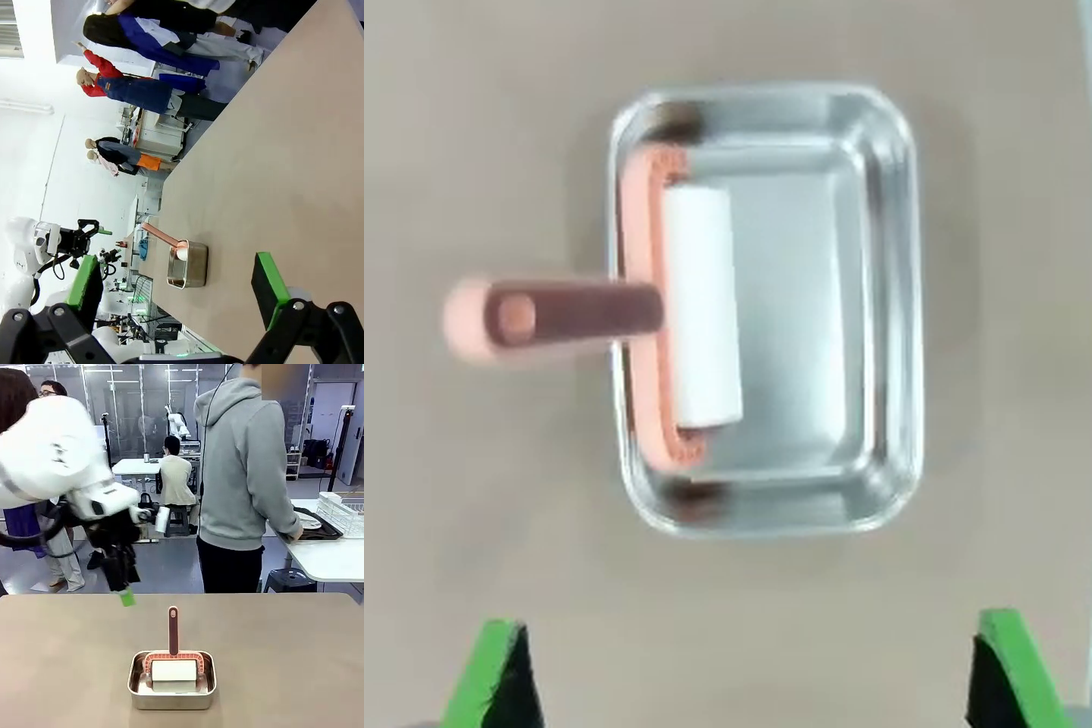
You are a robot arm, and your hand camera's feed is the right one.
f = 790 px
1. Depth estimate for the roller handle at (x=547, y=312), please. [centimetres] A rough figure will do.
~24 centimetres
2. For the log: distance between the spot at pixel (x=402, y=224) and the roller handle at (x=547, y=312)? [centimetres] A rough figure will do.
~17 centimetres
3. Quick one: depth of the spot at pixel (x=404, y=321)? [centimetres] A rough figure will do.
~37 centimetres
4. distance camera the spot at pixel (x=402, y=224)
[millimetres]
~369 millimetres
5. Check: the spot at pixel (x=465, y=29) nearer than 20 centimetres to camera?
no
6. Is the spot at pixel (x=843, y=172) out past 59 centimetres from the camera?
no
